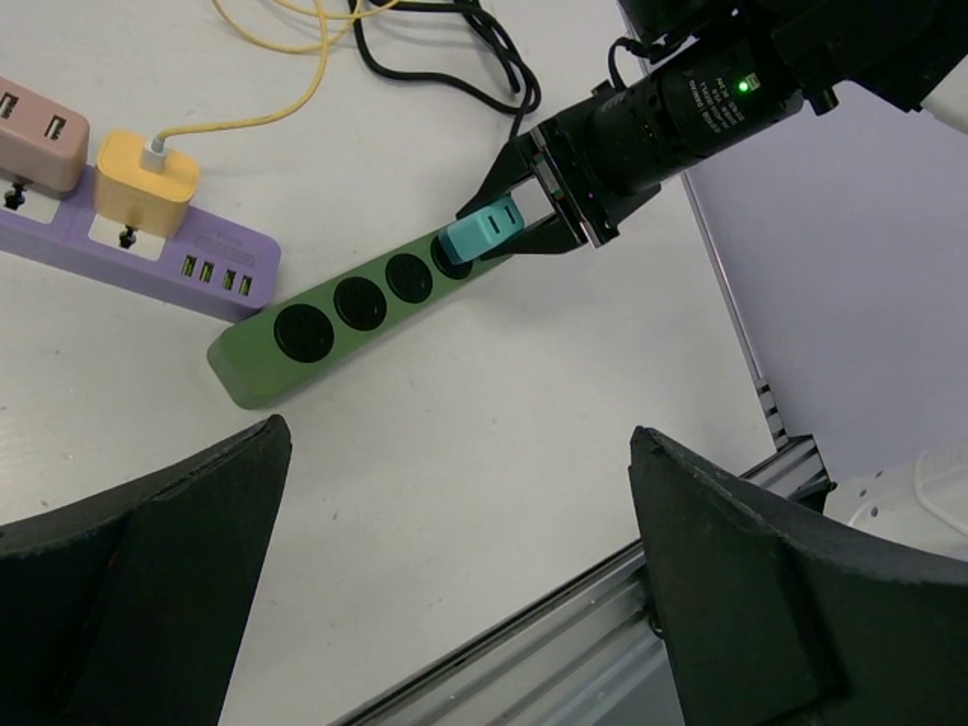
In this picture, the green power strip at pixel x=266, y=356 is left of the gripper or right? Reply in plain English.

The side of the gripper that the green power strip is on is the left.

What is the lateral distance, with direction, from the gripper tips to the teal plug? Reply in plain English.

The left-right offset of the teal plug with respect to the end effector is 0.4 inches to the right.

The teal plug: how far in front of the fingers, along the direction the hand points? Reply in plain English.

The along-axis distance from the fingertips to the teal plug works out to 9.3 inches.

How far does the arm still need to advance before the fingertips are even with the green power strip? Reply in plain English.

In the gripper's forward direction, the gap from the tips to the green power strip measures 5.5 inches.

